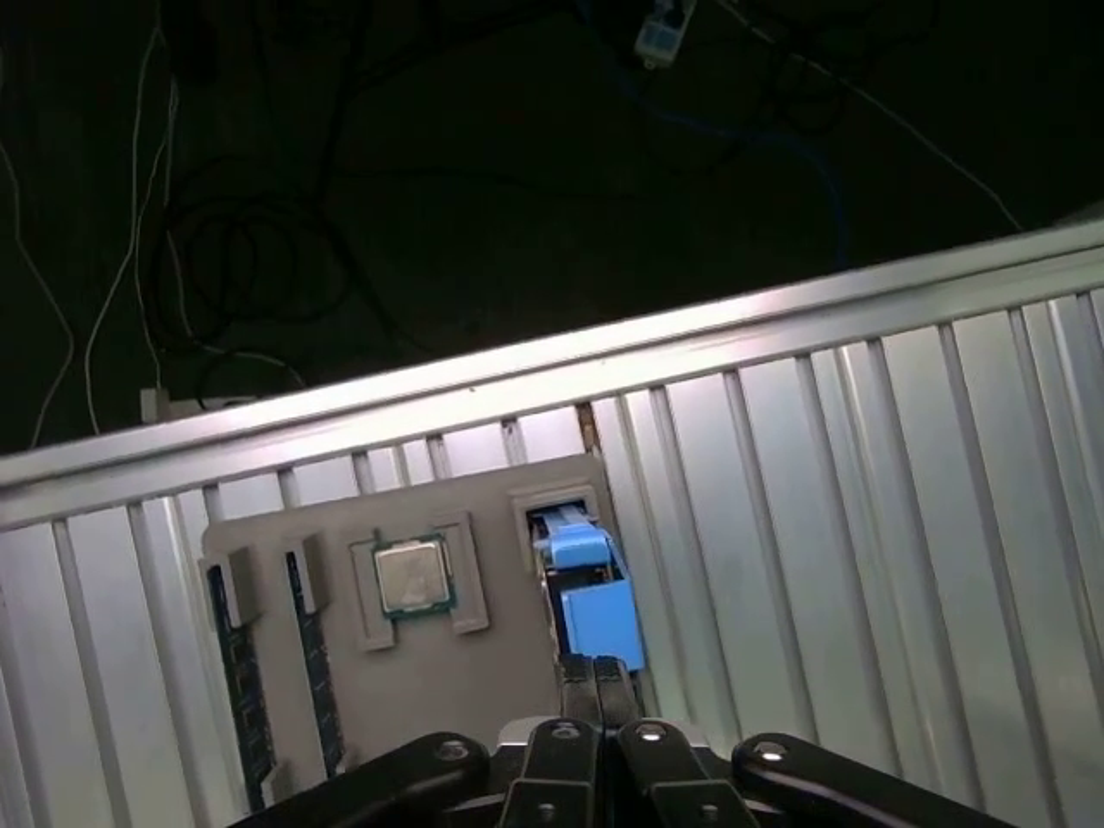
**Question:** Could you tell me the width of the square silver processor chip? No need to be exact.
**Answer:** ~3 cm

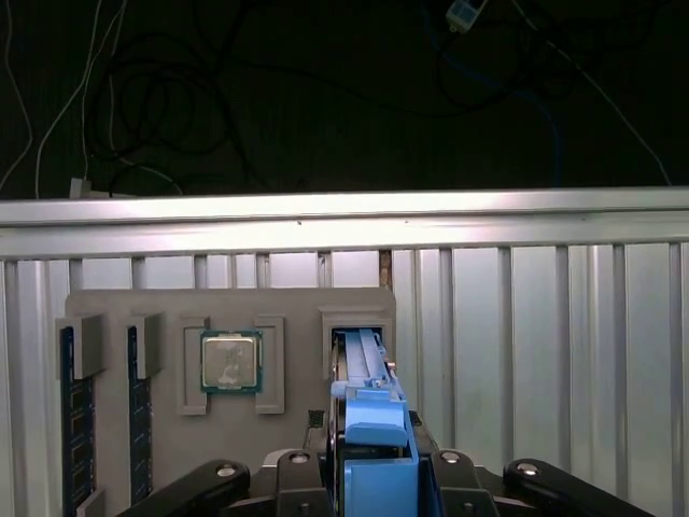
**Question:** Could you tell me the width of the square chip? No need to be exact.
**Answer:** ~4 cm

